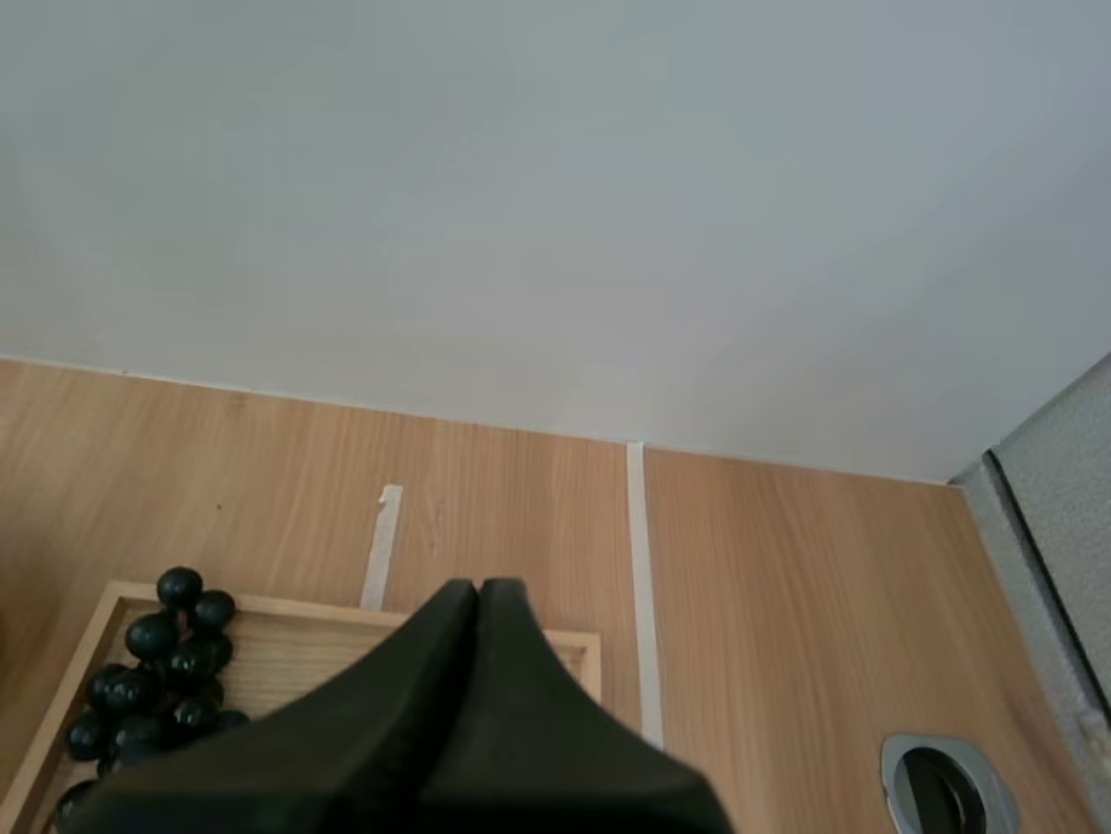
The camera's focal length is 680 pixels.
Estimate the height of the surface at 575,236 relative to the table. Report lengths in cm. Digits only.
17.0
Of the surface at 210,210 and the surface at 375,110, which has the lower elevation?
surface at 210,210
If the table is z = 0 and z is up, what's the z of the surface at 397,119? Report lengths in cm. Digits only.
21.7
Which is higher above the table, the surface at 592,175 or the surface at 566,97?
surface at 566,97
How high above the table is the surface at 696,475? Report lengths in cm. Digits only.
0.0
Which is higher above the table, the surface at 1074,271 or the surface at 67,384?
surface at 1074,271
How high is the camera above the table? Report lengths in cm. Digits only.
38.7
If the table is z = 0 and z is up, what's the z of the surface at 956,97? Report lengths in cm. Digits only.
27.6
